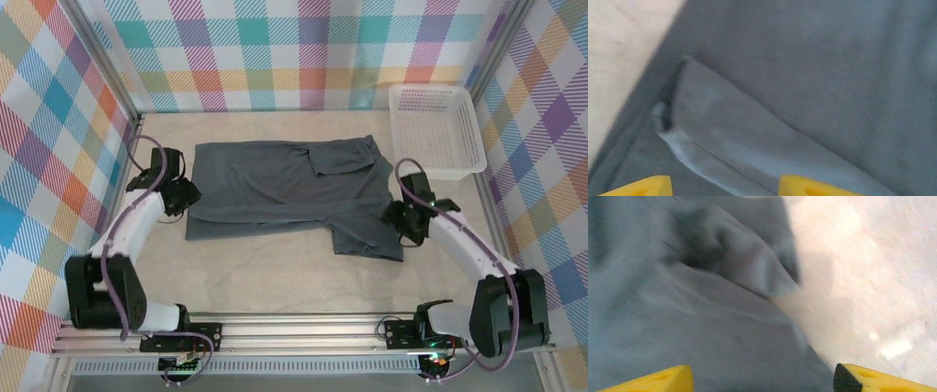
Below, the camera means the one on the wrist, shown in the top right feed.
Query: Which way, and how far, should the hand shift sideways to be centered on the turned hem near <736, 146>?
Result: 0.8 centimetres right
Query: Along the gripper's pointing direction, would the turned hem near <736, 146> lie beyond a 17 centimetres advance?
Result: no
